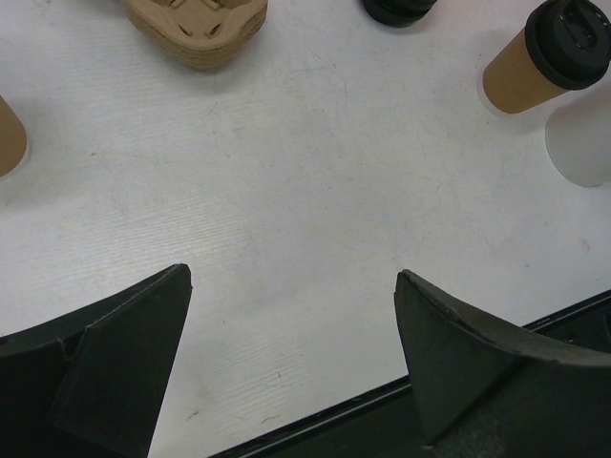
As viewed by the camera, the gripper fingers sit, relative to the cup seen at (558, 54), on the left.
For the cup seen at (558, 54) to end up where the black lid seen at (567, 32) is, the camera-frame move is 8 mm right, 20 mm up and 1 mm forward.
